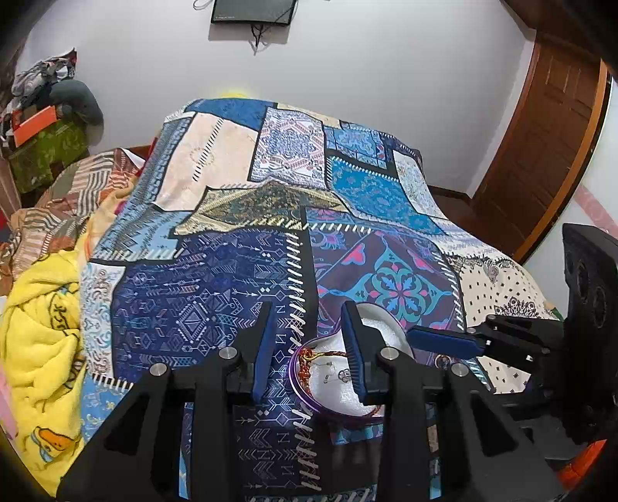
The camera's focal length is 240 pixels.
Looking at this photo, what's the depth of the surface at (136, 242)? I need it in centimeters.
23.5 centimeters
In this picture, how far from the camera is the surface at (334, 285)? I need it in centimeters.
22.1 centimeters
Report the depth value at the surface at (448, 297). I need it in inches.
9.7 inches
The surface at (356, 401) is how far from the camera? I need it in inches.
5.4 inches
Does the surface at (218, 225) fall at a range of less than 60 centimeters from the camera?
yes
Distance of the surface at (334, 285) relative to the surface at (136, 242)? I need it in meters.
0.241 meters
